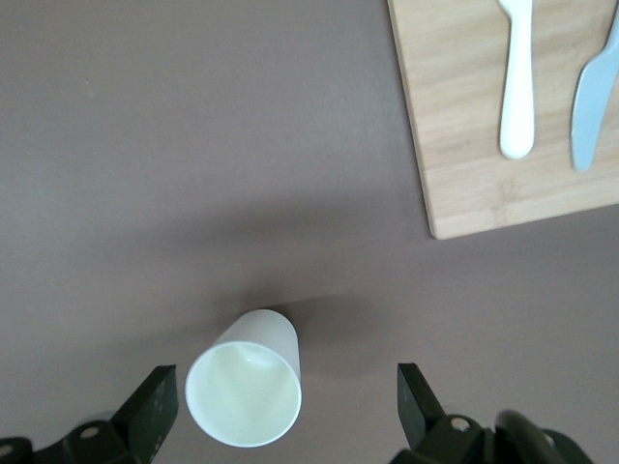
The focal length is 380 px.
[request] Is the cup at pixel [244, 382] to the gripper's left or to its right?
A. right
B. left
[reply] B
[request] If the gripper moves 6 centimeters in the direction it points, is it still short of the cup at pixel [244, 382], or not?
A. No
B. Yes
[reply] B
